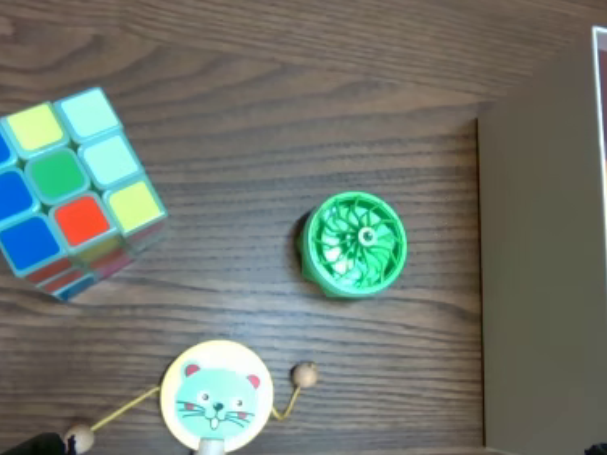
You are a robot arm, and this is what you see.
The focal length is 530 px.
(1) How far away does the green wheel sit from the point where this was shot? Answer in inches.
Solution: About 10.0 inches
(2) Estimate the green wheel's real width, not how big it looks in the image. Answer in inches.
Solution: About 2.1 inches
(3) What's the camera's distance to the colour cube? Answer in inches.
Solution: About 7.3 inches
